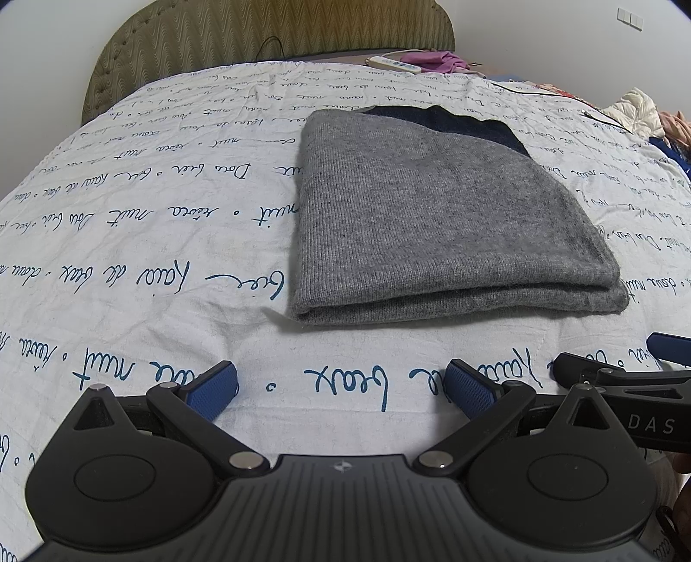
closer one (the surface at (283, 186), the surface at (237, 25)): the surface at (283, 186)
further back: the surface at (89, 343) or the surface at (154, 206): the surface at (154, 206)
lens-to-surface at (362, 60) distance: 39.0 inches
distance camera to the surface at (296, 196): 9.3 inches
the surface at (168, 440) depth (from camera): 2.4 inches
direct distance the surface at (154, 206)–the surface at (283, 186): 4.3 inches
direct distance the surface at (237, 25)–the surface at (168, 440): 46.6 inches
